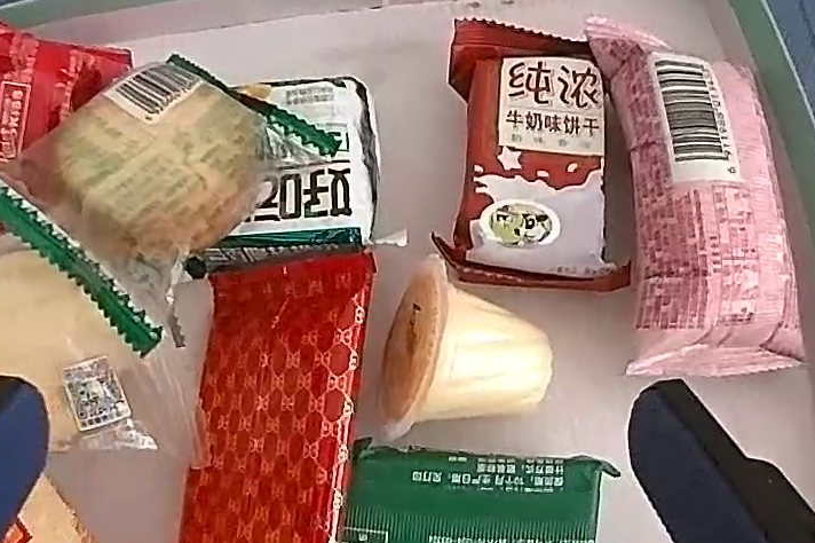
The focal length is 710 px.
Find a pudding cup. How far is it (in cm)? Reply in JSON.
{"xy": [464, 360], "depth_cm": 15.7}
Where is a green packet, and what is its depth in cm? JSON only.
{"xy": [469, 526], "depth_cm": 14.9}
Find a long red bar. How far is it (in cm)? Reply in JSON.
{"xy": [275, 457], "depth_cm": 16.0}
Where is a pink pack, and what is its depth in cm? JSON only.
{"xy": [704, 205], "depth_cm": 15.9}
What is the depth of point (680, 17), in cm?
22.4
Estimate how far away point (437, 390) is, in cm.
15.4
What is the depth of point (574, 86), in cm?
19.4
